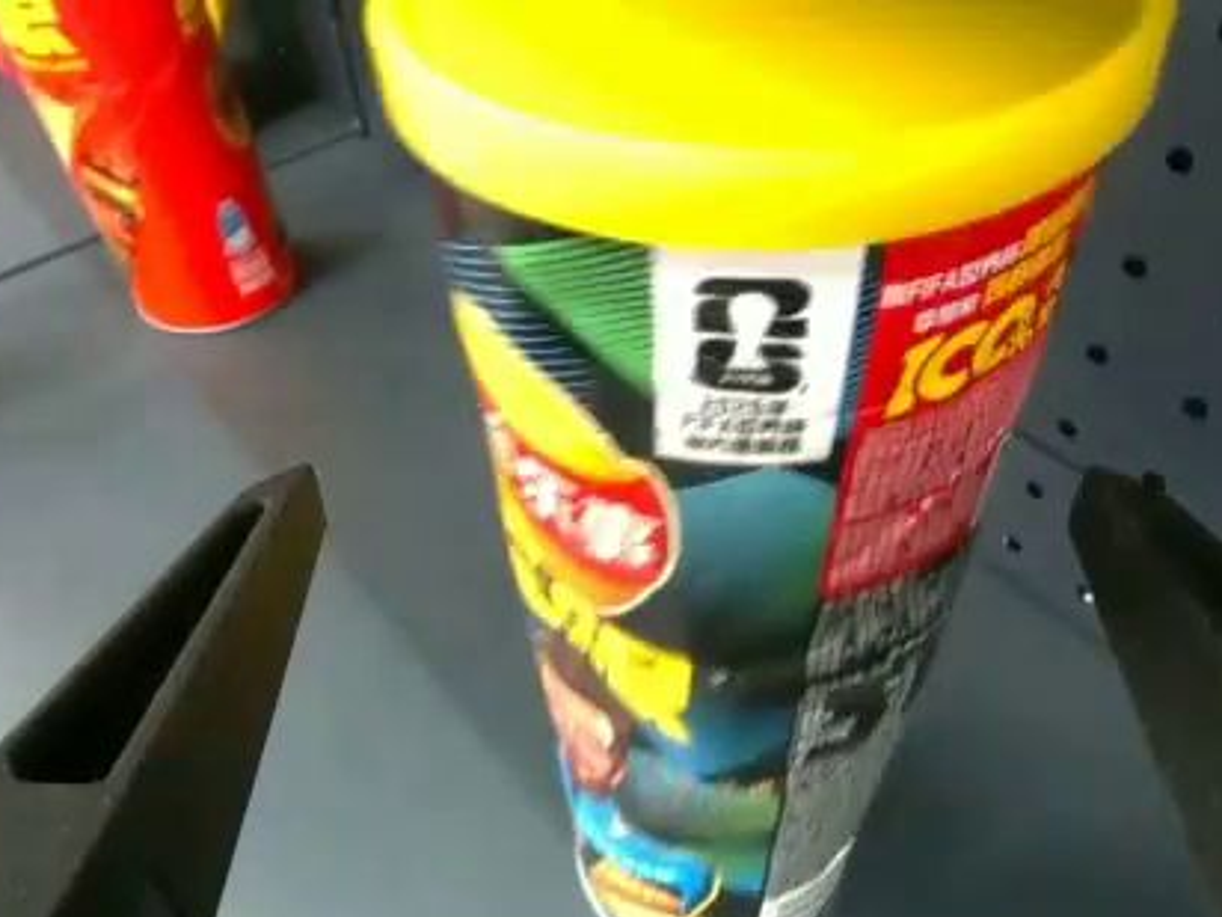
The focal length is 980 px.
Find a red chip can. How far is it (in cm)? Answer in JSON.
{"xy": [117, 60], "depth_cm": 30.2}
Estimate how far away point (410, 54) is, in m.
0.076
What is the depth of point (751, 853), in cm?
16.9
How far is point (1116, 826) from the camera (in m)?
0.252
